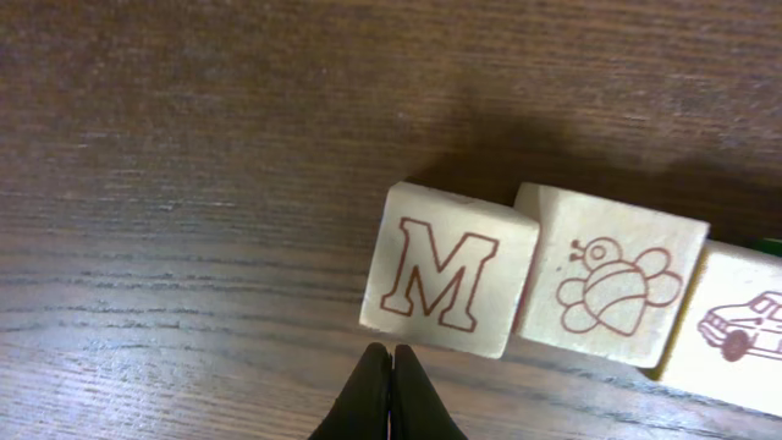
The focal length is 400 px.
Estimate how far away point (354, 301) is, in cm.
11.4
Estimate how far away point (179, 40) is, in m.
0.109
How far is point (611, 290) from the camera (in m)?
0.076
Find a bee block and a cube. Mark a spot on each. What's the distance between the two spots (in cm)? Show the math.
Bee block: pixel (617, 248), depth ≈ 7.4 cm
Cube: pixel (721, 364), depth ≈ 7.6 cm
Difference in the image plane ≈ 3.1 cm
Depth difference = 7.6 - 7.4 = 0.2 cm
Total distance = √(difference in the image plane² + depth difference²) = √(3.1² + 0.2²) = 3.1 cm
